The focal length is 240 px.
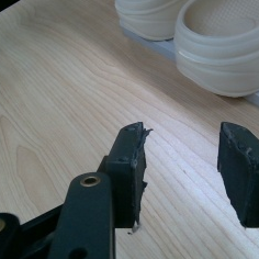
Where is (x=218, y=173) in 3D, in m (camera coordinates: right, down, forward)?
(0.066, 0.033, 0.169)

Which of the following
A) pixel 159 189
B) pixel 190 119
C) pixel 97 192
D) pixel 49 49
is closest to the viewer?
pixel 97 192

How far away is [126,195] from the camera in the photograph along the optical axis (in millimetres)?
76

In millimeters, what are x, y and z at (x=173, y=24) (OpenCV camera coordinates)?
(46, -108, 240)

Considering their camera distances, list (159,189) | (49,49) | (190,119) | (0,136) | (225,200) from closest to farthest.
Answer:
(225,200) → (159,189) → (190,119) → (0,136) → (49,49)

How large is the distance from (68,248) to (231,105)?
0.598 feet

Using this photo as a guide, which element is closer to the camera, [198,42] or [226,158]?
[226,158]

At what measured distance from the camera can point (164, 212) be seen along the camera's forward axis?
168 millimetres

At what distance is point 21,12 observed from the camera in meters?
0.434

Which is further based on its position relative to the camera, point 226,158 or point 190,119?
point 190,119

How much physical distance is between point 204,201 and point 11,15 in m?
0.447

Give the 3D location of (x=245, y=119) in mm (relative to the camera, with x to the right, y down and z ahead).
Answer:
(95, -9, 185)

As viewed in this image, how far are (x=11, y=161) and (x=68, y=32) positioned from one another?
0.199m

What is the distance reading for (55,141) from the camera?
9.51 inches

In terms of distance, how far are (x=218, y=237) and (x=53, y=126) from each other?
0.185 meters

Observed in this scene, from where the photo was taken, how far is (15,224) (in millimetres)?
61

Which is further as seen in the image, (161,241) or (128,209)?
(161,241)

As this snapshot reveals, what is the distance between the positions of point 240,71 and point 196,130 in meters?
0.059

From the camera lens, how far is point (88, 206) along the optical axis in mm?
62

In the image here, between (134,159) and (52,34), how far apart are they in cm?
33.9

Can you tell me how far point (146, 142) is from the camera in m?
0.205

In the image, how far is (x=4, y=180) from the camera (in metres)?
0.236

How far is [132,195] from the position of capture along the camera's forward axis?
76mm
